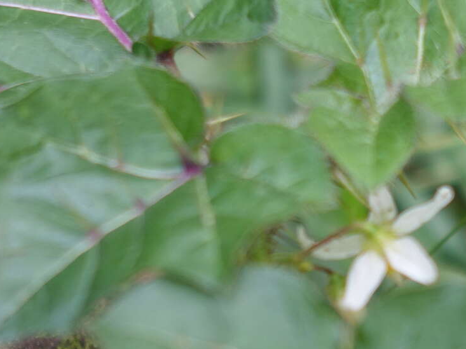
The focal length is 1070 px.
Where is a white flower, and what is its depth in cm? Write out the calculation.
Location: (383, 246)
Opposite edges: (341, 297), (452, 192)
Apparent size = sqrt((452 - 341)^2 + (297 - 192)^2) = 153 px
True size: about 2.1 cm
Depth = focal length * true size / apparent size = 1070 * 2.1 / 153 = 14.7 cm
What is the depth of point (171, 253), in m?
0.117
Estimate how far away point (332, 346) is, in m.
0.118
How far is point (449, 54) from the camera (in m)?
0.146
